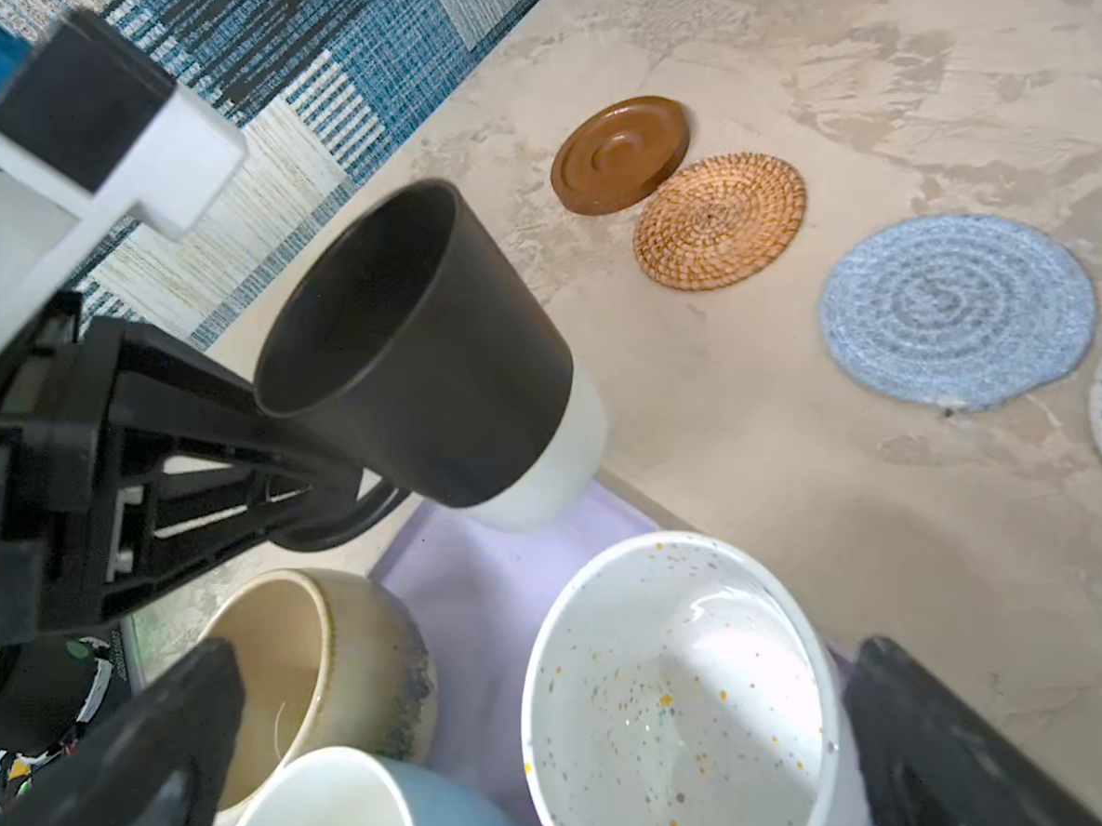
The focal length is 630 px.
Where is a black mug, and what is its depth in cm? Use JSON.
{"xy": [416, 356], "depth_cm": 17.5}
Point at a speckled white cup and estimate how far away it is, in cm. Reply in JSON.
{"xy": [695, 779], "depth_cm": 23.9}
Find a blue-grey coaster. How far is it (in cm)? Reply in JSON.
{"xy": [955, 301], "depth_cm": 29.3}
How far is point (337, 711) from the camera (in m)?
0.235
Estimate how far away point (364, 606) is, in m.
0.269
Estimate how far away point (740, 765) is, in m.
0.235
